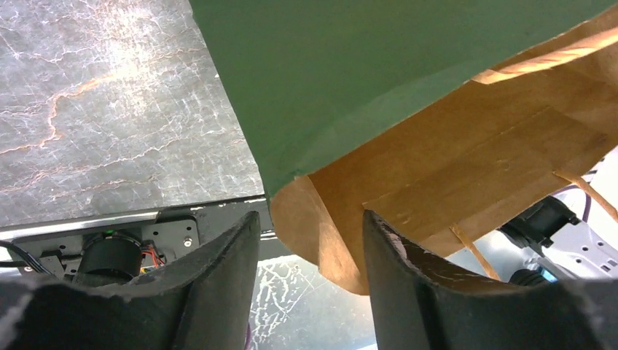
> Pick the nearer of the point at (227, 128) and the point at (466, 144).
The nearer one is the point at (466, 144).
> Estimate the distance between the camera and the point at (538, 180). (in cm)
Looks like 22.0 cm.
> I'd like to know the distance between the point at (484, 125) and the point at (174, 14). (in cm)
About 29.4 cm, straight-line.
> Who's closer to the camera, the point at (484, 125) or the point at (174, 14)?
The point at (484, 125) is nearer.
